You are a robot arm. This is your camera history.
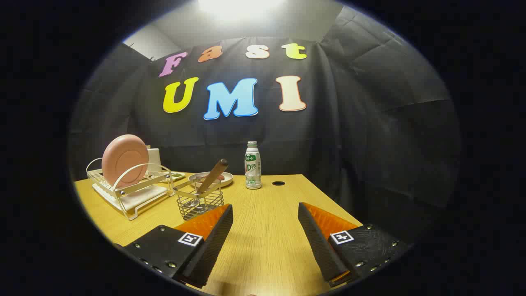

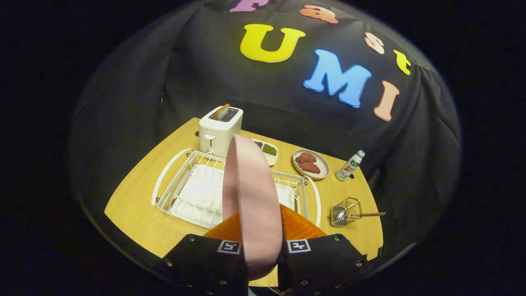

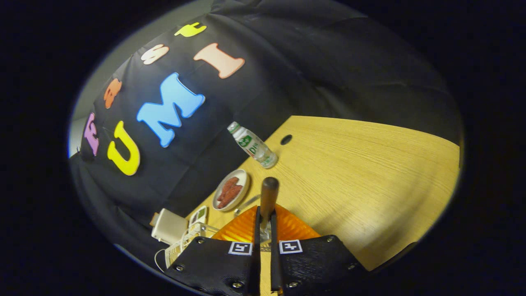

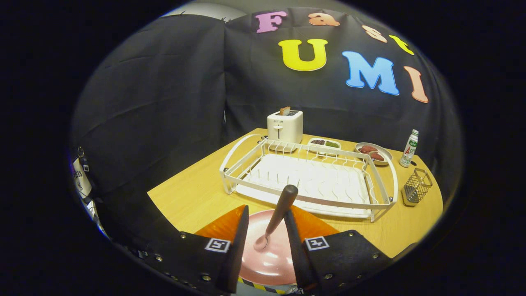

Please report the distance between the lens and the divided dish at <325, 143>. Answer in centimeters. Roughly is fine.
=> approx. 63cm
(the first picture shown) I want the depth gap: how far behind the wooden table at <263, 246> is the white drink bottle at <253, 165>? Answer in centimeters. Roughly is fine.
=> approx. 33cm
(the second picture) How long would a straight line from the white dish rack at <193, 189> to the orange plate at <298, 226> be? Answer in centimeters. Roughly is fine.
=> approx. 39cm
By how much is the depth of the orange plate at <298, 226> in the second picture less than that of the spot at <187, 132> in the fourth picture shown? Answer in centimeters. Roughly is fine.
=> 67cm
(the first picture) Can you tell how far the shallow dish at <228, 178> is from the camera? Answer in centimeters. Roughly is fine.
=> approx. 56cm
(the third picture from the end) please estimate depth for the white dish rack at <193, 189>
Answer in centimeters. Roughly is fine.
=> approx. 37cm
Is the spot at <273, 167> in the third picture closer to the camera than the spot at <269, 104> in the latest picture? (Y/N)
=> Y
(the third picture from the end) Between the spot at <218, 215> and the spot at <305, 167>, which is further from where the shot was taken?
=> the spot at <305, 167>
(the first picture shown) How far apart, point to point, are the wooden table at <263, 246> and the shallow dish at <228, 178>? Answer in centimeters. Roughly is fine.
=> approx. 43cm
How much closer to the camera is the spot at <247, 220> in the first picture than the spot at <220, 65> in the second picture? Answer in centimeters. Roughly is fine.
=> 30cm
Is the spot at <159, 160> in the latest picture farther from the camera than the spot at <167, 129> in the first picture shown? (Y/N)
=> N
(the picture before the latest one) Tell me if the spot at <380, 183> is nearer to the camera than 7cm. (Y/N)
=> N
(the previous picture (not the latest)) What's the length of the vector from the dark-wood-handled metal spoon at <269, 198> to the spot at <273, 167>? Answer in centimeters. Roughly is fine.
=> approx. 36cm
